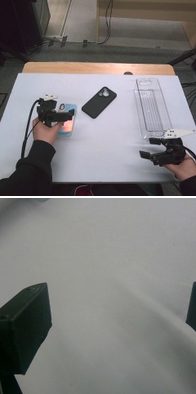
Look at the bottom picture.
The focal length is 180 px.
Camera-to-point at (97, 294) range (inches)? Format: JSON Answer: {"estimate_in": 6.7}
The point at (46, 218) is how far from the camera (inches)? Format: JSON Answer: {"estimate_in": 10.8}
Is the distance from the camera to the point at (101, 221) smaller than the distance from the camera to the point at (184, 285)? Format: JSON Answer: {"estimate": false}
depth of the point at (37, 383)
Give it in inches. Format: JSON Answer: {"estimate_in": 5.9}
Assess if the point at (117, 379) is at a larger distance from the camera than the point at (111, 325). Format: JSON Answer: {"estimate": false}
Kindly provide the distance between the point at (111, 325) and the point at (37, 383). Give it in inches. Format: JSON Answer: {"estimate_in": 3.1}
